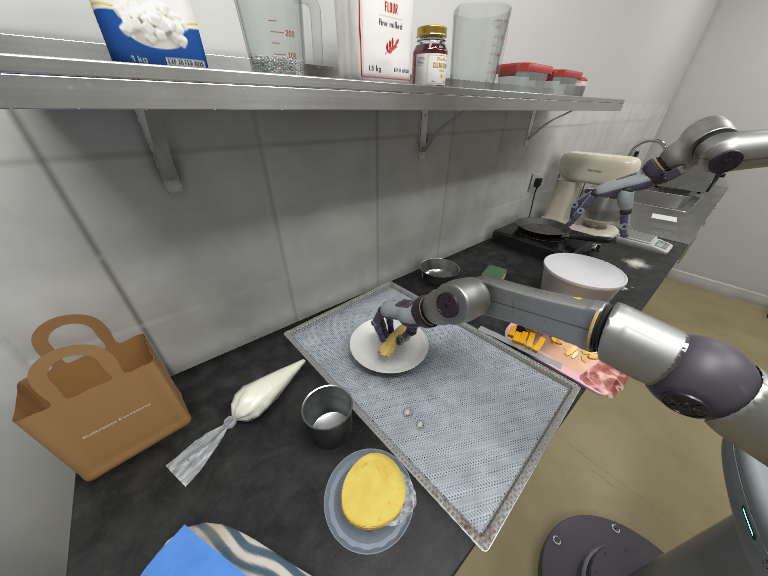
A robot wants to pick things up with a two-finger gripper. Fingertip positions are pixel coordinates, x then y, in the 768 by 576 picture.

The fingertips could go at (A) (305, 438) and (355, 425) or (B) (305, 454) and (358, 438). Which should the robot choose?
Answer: A

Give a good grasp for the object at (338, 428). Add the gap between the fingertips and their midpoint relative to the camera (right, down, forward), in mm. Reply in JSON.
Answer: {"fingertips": [[304, 439], [356, 426]], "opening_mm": 88, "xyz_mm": [-92, 251, 481]}

